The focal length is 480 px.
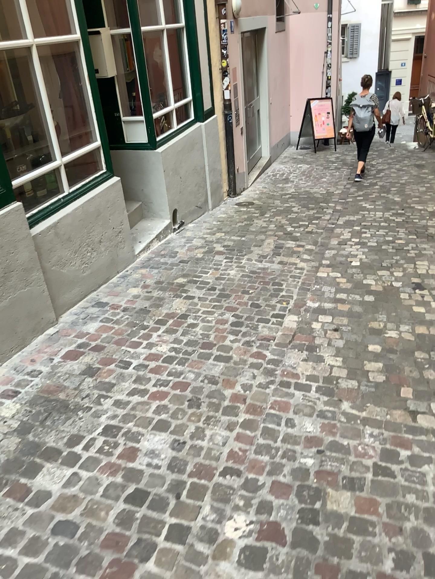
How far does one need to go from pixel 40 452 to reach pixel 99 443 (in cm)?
25

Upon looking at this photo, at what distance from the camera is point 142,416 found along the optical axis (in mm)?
2305

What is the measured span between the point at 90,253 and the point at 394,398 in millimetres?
2320

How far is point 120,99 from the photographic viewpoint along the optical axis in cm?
457

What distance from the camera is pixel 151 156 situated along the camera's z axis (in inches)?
188

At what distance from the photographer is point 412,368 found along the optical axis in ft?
8.56

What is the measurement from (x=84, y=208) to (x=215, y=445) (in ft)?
6.83

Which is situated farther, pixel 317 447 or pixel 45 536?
pixel 317 447

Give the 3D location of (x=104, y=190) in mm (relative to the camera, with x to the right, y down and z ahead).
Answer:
(-877, -729, 3766)

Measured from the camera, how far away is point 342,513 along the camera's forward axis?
1.76 metres

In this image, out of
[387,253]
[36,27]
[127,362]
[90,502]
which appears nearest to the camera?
[90,502]

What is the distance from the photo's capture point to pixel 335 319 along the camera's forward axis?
318 cm

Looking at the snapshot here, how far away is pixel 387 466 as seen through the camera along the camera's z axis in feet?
6.41

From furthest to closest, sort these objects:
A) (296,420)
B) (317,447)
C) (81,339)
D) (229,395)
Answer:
1. (81,339)
2. (229,395)
3. (296,420)
4. (317,447)

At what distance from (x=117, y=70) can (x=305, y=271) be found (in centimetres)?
253

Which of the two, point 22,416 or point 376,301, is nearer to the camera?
point 22,416

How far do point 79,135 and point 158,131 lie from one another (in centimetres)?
142

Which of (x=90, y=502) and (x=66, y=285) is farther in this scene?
(x=66, y=285)

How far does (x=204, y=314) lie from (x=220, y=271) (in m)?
0.79

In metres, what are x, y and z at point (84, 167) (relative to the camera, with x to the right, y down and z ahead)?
(-1.03, -0.90, 3.73)

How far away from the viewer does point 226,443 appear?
213 centimetres

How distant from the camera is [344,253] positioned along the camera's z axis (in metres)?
4.32

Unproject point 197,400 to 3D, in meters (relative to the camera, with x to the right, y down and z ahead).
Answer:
(-0.10, 0.59, 2.42)
